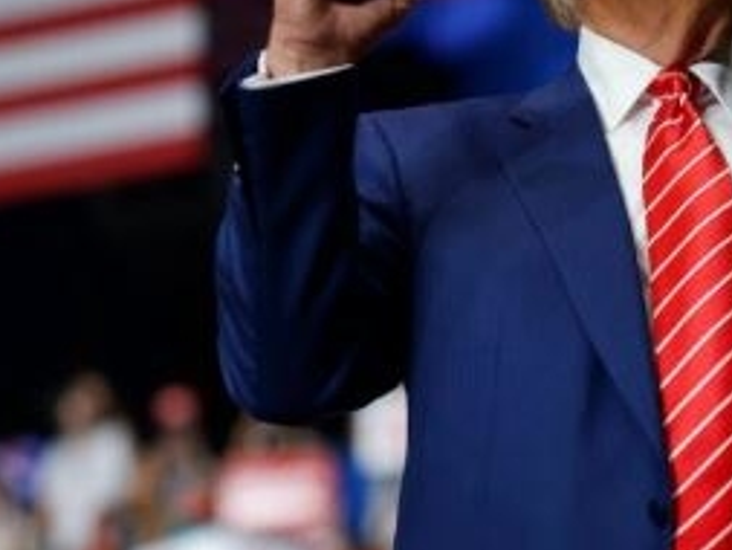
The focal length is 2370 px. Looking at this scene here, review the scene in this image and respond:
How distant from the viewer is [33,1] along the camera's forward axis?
7531mm

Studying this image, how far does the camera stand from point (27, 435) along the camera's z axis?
10.7 meters

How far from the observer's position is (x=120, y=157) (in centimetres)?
719

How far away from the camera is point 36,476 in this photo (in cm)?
877

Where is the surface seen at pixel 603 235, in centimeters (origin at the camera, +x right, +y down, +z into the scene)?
(15, -2, 150)

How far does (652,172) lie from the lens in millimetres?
1533

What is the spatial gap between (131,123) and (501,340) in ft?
19.2

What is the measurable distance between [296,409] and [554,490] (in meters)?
0.17

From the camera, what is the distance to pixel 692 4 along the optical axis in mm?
1575

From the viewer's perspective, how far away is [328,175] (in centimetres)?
144

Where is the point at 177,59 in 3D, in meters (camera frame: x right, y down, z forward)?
(-0.57, -0.66, 7.26)

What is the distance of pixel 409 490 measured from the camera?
1.52m

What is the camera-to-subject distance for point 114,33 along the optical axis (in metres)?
7.37

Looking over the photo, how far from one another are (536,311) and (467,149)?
6.8 inches

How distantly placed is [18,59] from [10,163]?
35 centimetres

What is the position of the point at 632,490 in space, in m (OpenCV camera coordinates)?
(0.16, 0.13, 1.42)

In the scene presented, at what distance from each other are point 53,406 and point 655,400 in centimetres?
956

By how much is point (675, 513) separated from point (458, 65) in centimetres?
858
